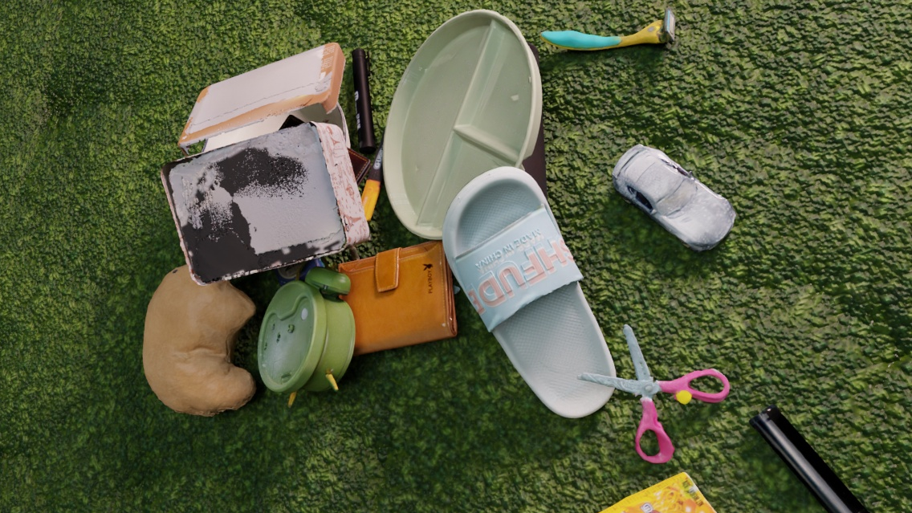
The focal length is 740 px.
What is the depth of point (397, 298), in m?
0.756
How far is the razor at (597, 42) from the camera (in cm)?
75.3
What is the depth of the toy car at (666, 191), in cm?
69.0
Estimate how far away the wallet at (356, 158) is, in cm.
81.7
